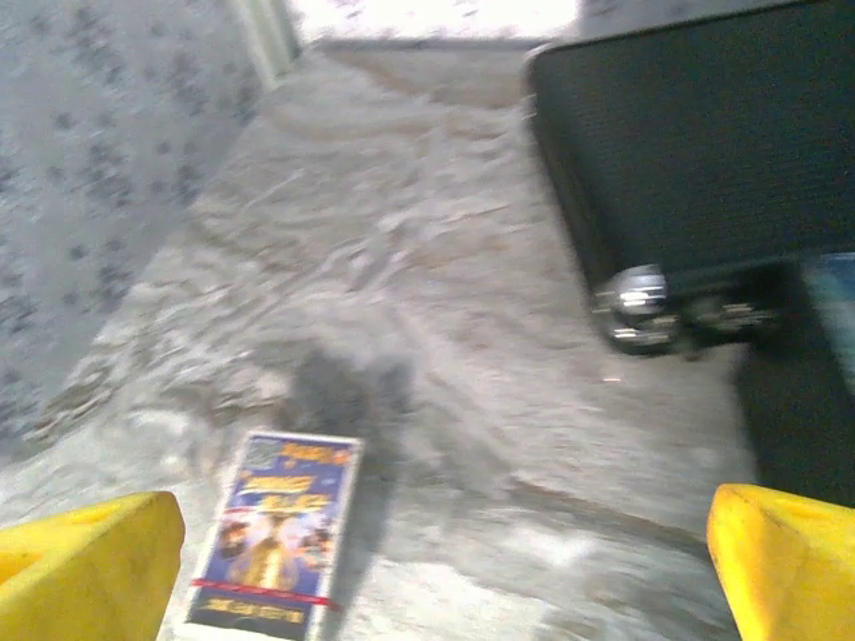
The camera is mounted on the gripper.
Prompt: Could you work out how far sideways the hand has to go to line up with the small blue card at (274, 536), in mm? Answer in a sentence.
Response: The lateral offset of the small blue card at (274, 536) from the gripper fingertips is 72 mm to the left.

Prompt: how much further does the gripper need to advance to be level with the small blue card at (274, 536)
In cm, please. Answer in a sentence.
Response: To be level with the small blue card at (274, 536), the gripper must still advance 9.5 cm.

